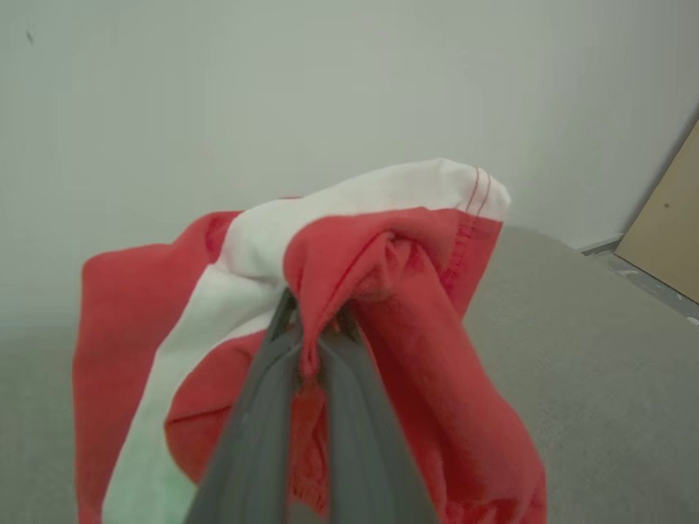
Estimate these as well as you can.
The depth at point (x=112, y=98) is 37.0cm.
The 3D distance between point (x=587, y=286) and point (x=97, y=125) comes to 63.6cm.
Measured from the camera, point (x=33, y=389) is 25.8cm away.
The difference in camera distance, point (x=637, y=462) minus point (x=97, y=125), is -7.8cm.
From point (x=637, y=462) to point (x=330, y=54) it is 53.0cm.
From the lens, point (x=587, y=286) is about 50.4cm away.
